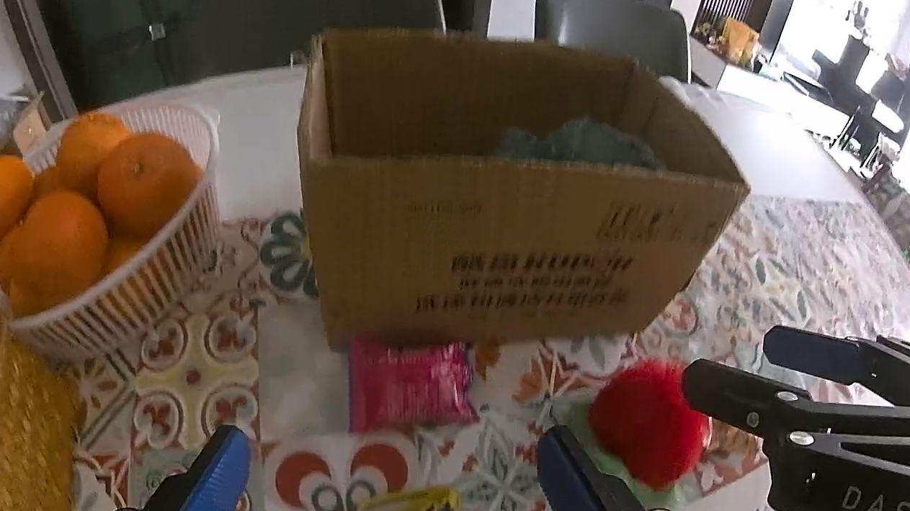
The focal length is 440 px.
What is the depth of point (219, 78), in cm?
50.7
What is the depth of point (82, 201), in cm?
21.6
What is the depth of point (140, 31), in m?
1.087
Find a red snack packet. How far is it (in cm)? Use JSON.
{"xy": [395, 386], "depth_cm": 25.2}
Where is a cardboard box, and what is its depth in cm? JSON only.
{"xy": [435, 240], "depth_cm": 19.8}
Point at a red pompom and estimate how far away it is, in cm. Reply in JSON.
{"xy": [643, 422], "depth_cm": 20.4}
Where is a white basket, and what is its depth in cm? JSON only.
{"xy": [127, 301], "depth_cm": 25.5}
